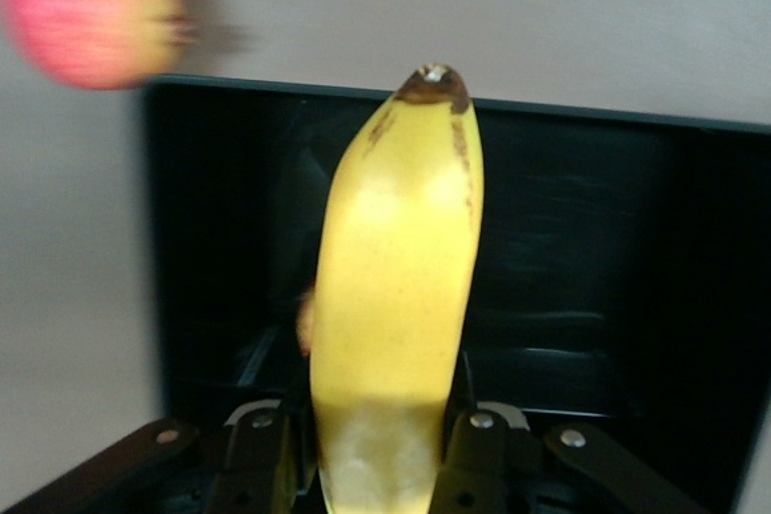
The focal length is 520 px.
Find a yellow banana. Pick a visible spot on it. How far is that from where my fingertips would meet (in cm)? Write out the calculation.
Where the fingertips would meet: pixel (386, 397), depth ≈ 16.4 cm
Yellow banana: pixel (396, 277), depth ≈ 11.0 cm
Forward = object depth - fingertip depth = 11.0 - 16.4 = -5.4 cm
Right of the fingertips ≈ 0.6 cm
Down from the fingertips ≈ -4.6 cm
Total distance = √(forward² + right² + down²) = √((-5.4)² + 0.6² + (-4.6)²) = 7.1 cm
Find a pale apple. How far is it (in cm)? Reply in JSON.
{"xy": [87, 16], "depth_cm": 24.3}
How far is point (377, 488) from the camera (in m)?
0.129
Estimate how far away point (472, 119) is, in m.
0.111
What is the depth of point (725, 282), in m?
0.293
